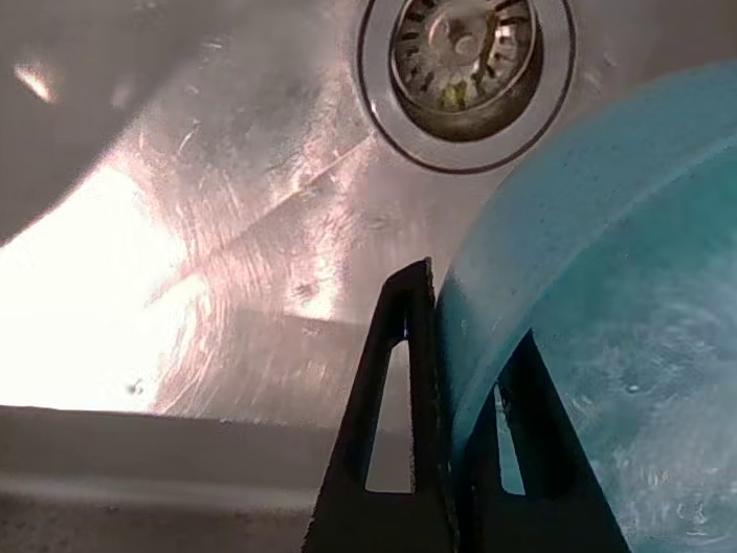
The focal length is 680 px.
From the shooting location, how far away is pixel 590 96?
38.5 cm

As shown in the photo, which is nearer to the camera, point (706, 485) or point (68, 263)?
point (706, 485)

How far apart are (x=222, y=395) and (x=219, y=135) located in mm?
140

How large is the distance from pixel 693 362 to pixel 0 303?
308 mm

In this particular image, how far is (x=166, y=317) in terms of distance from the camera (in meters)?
0.354

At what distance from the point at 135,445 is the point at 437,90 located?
0.251 metres

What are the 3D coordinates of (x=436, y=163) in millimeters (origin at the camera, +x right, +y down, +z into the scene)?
(37, -61, 373)

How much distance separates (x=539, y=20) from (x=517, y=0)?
0.053 ft

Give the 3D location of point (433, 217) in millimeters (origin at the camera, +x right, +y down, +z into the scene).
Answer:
(37, -33, 381)

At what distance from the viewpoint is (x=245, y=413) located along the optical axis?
379 millimetres

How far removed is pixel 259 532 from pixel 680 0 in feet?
1.233

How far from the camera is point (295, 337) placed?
37.8cm

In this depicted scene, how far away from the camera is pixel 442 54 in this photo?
1.173 feet

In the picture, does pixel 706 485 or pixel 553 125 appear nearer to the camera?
pixel 706 485

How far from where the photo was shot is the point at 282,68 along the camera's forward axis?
0.338 meters

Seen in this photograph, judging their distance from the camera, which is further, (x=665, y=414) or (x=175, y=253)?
(x=175, y=253)

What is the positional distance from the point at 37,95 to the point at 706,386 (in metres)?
0.296

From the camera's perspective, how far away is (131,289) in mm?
345

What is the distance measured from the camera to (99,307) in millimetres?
343

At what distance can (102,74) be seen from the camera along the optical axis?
0.316 m

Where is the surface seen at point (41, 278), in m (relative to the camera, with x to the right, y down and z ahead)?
(-0.160, 0.001, 0.331)
